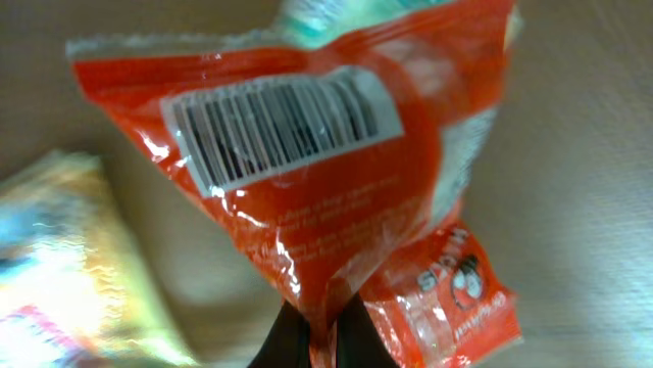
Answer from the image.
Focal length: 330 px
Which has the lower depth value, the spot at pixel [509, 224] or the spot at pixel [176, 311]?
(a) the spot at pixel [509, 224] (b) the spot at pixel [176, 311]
a

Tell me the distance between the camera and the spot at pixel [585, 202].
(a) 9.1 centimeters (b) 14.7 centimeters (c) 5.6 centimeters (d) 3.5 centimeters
b

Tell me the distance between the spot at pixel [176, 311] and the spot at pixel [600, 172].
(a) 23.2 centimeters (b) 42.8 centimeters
a

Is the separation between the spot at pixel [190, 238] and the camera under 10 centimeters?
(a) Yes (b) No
b

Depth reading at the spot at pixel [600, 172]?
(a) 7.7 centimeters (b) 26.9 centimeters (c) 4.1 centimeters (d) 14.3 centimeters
d

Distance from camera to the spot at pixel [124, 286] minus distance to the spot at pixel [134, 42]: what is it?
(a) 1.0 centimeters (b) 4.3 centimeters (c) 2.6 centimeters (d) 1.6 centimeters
c

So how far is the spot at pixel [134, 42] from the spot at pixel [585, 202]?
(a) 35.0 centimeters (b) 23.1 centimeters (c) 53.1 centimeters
b

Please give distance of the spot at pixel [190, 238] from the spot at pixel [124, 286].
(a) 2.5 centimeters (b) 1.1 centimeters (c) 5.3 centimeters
c

